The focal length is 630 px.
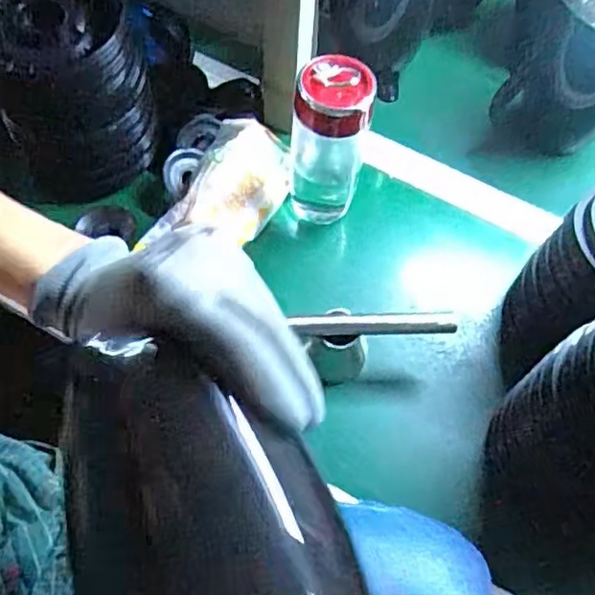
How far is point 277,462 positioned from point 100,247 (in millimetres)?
148

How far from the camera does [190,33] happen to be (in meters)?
0.724

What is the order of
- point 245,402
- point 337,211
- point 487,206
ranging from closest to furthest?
point 245,402 → point 337,211 → point 487,206

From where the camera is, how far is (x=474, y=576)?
420mm

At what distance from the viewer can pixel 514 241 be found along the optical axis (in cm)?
67.7

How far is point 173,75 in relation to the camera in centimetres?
70.9

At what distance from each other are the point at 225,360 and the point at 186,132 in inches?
16.91

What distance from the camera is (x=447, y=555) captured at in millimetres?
421

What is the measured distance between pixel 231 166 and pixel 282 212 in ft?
0.249

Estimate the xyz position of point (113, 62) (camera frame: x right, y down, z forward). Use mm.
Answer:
(-158, -202, 537)

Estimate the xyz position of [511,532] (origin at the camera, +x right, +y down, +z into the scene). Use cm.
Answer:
(18.0, 19.7, 53.8)

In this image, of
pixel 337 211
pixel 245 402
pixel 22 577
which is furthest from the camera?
pixel 337 211

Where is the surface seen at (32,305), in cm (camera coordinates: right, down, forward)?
(-13.5, 0.4, 32.6)

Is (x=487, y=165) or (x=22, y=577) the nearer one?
(x=22, y=577)

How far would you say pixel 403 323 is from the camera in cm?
55.0

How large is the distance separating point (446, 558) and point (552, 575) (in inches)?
6.22

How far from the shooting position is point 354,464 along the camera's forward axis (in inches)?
21.62

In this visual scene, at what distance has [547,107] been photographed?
0.695 meters

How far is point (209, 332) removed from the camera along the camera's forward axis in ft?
0.901

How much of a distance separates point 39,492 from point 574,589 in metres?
0.413

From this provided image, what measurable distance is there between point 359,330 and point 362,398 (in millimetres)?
73

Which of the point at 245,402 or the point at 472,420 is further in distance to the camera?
the point at 472,420
